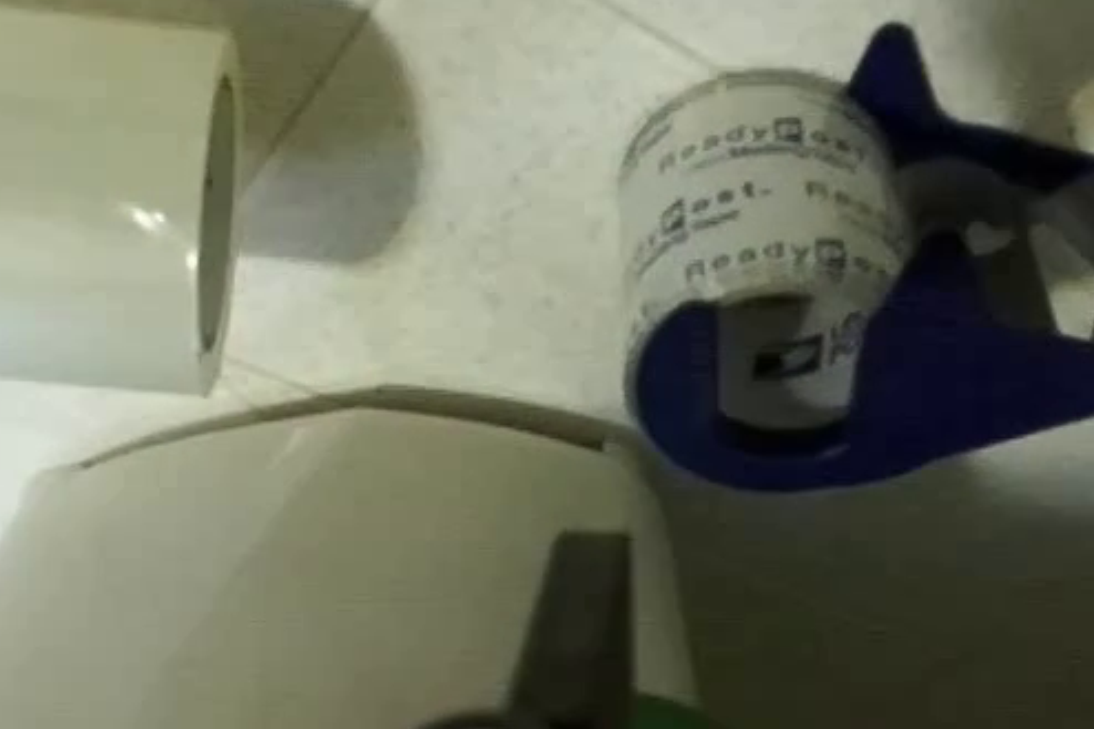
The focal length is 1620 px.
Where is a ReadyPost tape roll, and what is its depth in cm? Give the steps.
Location: (29, 131)
Endpoints: (12, 376), (42, 12)
Apparent size = √((42 − 12)² + (376 − 12)²) = 365 px
Actual size ≈ 5.3 cm
Depth = focal length × actual size / apparent size = 1620 × 5.3 / 365 = 23.5 cm
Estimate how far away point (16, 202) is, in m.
0.225
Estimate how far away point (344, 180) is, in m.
0.289
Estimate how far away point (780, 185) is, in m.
0.261
